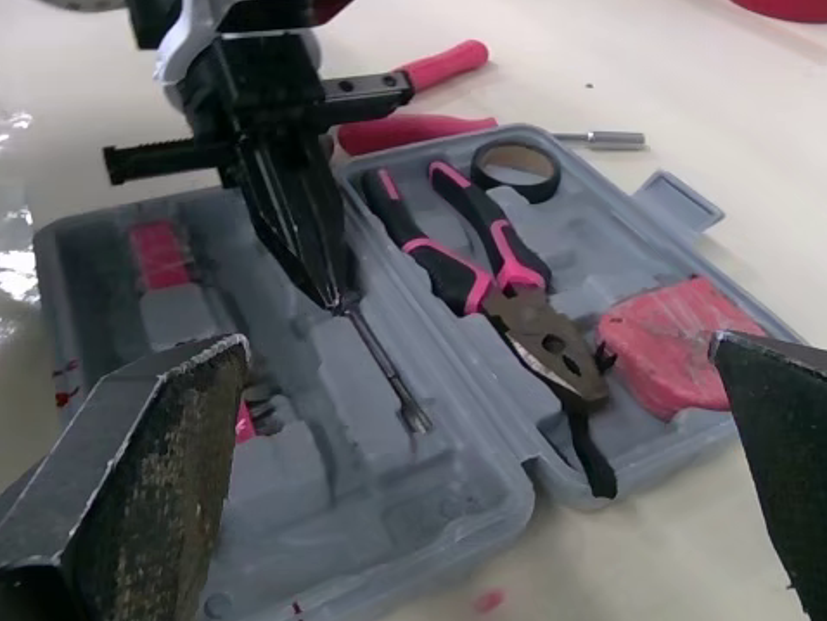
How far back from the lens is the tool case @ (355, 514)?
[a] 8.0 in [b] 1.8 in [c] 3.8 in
a
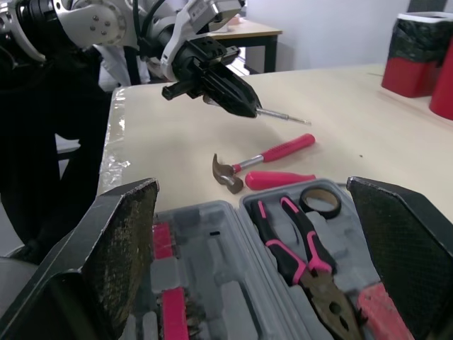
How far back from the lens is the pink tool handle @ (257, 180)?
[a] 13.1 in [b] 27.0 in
a
